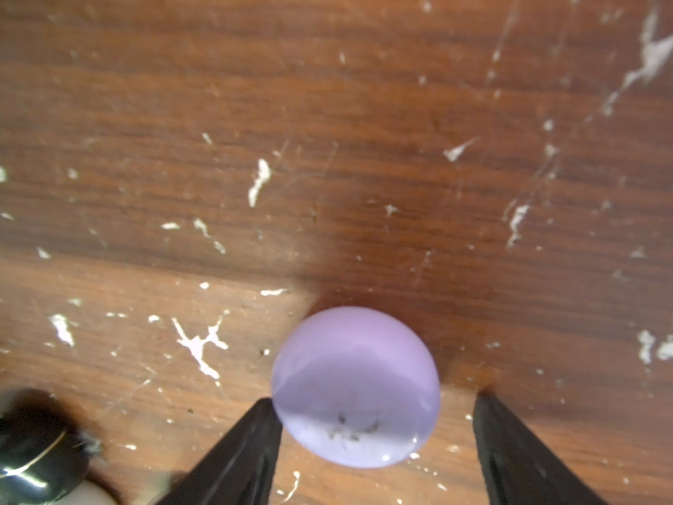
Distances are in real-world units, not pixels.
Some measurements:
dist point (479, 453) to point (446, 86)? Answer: The distance of point (479, 453) from point (446, 86) is about 10.5 centimeters.
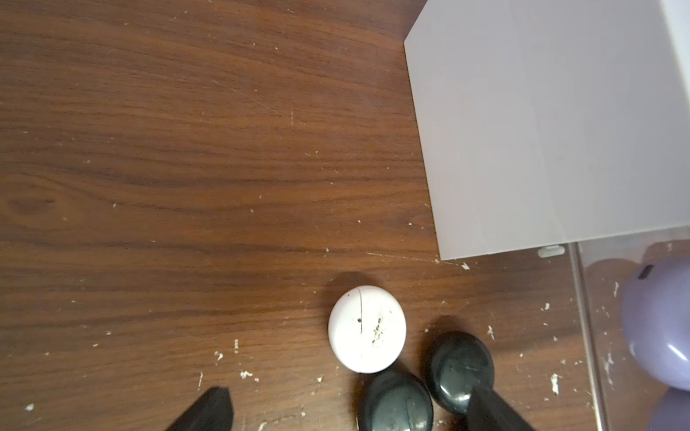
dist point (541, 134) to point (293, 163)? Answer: The distance of point (541, 134) from point (293, 163) is about 14.2 centimeters.
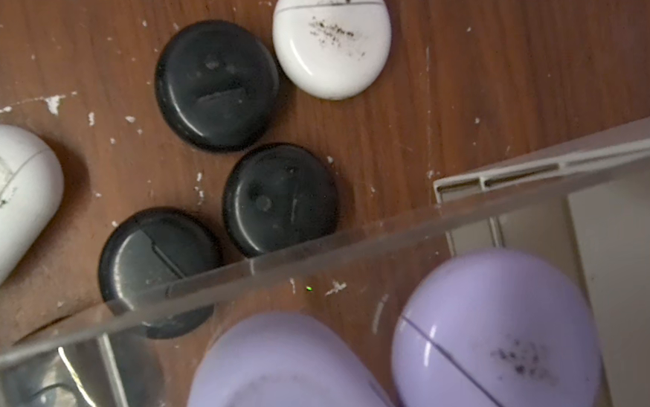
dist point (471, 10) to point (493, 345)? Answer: The distance of point (471, 10) from point (493, 345) is about 18.5 centimeters.
